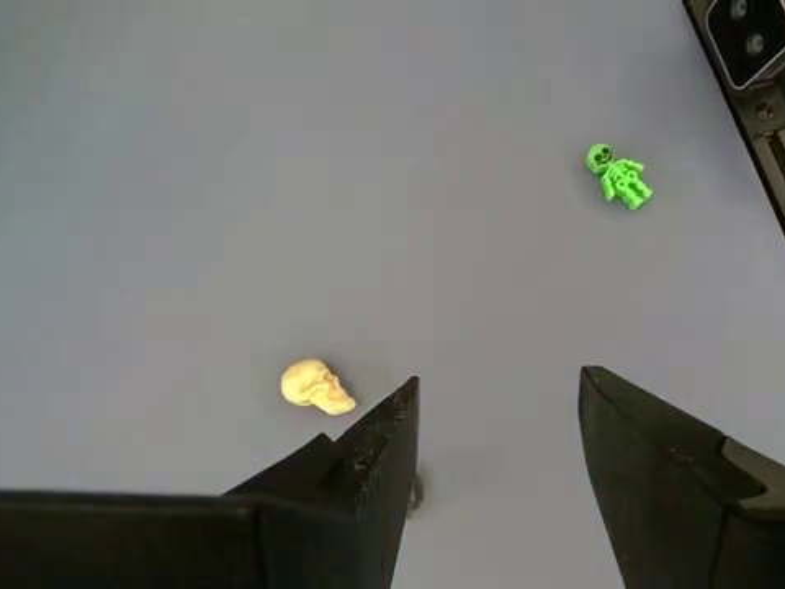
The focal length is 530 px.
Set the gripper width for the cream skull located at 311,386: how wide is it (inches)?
0.7

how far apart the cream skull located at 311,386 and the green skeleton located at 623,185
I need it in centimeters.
16.6

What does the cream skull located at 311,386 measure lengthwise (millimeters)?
28

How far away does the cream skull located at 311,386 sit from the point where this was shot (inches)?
9.1

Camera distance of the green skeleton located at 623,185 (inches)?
9.5

